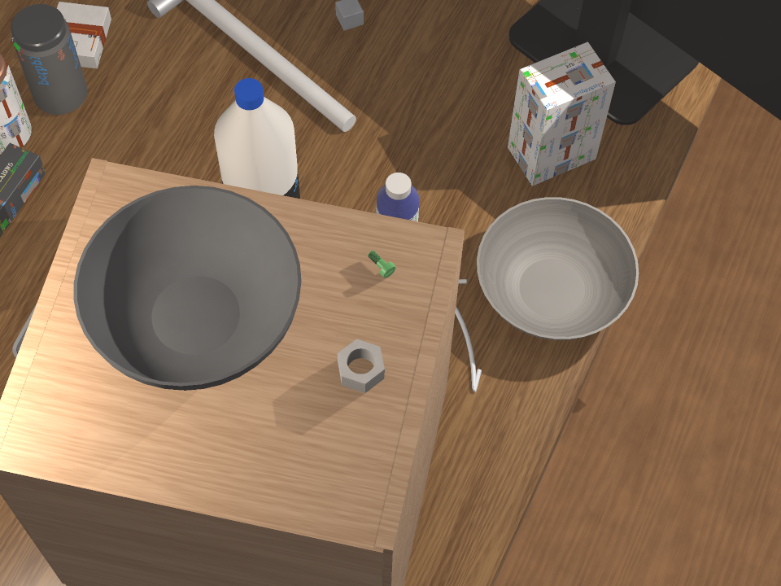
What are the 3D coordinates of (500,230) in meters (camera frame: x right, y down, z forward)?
(0.134, -0.076, 1.705)

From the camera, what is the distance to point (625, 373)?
2418 millimetres

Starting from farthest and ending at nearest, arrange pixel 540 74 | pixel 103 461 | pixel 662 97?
pixel 662 97
pixel 540 74
pixel 103 461

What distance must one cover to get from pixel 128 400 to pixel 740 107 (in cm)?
176.1

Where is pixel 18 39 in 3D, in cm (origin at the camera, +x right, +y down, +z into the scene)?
(-45.2, -30.8, 170.2)

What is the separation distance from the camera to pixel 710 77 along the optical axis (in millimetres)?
1868

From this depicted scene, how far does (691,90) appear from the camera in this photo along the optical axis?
6.095ft

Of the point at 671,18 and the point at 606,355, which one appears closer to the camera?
the point at 671,18

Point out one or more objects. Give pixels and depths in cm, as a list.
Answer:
- bolt (382,264): 129.0 cm
- bowl (557,268): 172.6 cm

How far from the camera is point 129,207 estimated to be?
1252mm

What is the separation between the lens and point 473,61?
6.155 feet

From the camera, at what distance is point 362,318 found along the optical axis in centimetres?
127.6

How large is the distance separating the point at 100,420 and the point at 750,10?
0.893 meters

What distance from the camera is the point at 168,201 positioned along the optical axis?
126.9 cm

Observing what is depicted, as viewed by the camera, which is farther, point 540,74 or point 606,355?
point 606,355

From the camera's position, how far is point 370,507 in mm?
1193

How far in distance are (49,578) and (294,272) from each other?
1.757 ft

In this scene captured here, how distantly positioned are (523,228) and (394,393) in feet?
1.750
